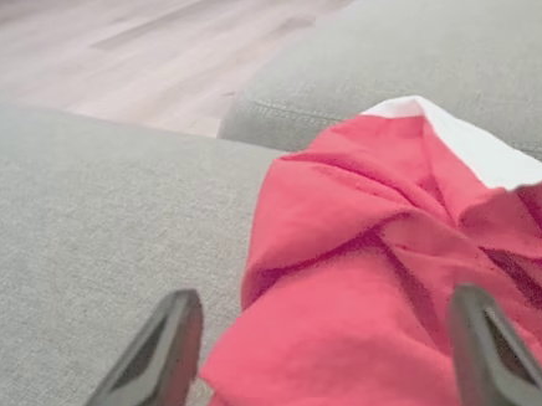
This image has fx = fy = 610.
Input: how far is it the red cloth located at (x=327, y=384) to the point at (x=362, y=189)
A) 1 inch
B) 3 inches
Output: B) 3 inches
Input: How far into the scene is the red cloth located at (x=327, y=384), counting from the camera?
A) 3 inches
B) 6 inches
Output: B) 6 inches
Input: What's the camera depth reading for the point at (x=78, y=122)?
A) 11 inches
B) 20 inches
C) 6 inches
D) 3 inches
Output: B) 20 inches
Input: Which has the larger depth value, the point at (x=344, y=391) or the point at (x=389, y=268)?
A) the point at (x=344, y=391)
B) the point at (x=389, y=268)
Output: B) the point at (x=389, y=268)
